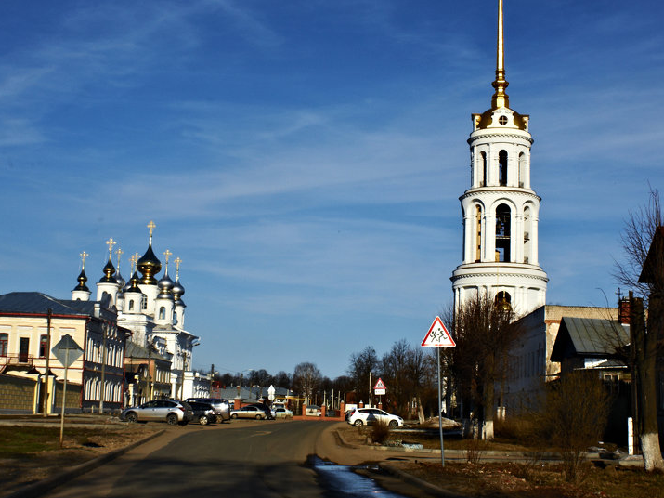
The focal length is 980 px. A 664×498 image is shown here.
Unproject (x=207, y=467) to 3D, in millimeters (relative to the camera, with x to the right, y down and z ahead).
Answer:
(-2679, 4699, 21370)

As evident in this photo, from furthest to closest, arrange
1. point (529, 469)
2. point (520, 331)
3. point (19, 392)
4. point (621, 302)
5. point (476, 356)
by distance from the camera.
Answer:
point (19, 392) > point (520, 331) > point (476, 356) > point (621, 302) > point (529, 469)

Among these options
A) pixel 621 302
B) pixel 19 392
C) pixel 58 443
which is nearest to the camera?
pixel 58 443

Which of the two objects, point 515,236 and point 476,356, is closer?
point 476,356

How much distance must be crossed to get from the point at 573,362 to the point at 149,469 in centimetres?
3096

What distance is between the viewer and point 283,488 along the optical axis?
17239 mm

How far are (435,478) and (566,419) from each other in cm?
350

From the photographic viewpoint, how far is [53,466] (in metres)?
18.3

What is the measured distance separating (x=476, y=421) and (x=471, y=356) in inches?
124

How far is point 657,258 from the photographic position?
25.7 meters

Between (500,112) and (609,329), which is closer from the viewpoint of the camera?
(609,329)

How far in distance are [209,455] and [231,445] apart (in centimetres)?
553

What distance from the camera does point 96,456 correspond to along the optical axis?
71.7 feet

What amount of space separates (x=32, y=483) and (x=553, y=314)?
149ft

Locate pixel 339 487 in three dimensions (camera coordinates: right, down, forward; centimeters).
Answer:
(13, 427, 1786)

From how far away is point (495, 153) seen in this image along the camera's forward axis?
7038 centimetres

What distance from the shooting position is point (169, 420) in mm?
54578

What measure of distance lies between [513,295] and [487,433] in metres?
29.6

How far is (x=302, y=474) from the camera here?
2084cm

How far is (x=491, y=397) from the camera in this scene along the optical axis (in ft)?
135

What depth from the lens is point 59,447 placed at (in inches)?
950

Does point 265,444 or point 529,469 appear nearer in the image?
point 529,469

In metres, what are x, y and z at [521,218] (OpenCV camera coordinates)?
(13.47, -2.16, 69.81)
